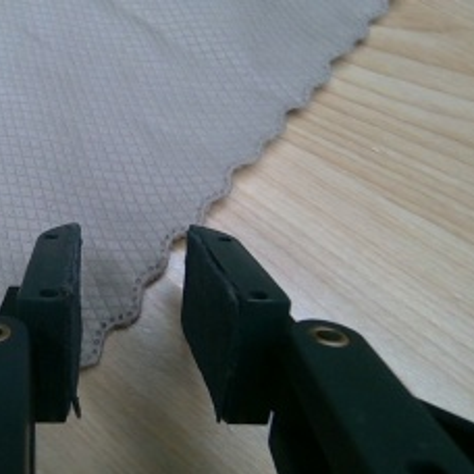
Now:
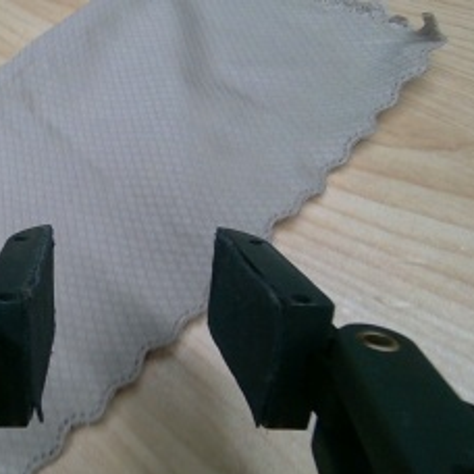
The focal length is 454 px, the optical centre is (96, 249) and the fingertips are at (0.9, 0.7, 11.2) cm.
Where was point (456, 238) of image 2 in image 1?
[441, 103]
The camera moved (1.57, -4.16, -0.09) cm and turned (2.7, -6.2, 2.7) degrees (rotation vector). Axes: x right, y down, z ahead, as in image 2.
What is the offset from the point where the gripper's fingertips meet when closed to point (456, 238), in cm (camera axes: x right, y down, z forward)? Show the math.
Match in image 1: (441, 103)
Lens distortion: small
Without the rotation = (441, 103) rotated by (-2.7, 6.2, -2.7) degrees = (512, 95)
Shift in y = 95 − 238 = -143 px
Pixels from centre = 95 − 249 = -154 px
Depth = (focal length × move down − pixels from centre × move ahead) / shift = (454 × (-4.16) − (-154) × (-0.09)) / (-143) = (-1888.64 − 13.86) / (-143) = -1902.5 / (-143) = 13.3 cm
Right of the camera ≈ 10.7 cm
Down from the camera ≈ -0.3 cm
Offset = (right, down, depth) − fingertips = (10.7, -0.3, 13.3) − (0.9, 0.7, 11.2) = (9.8, -1.0, 2.1) cm
Is that point where the fingertips would close? no
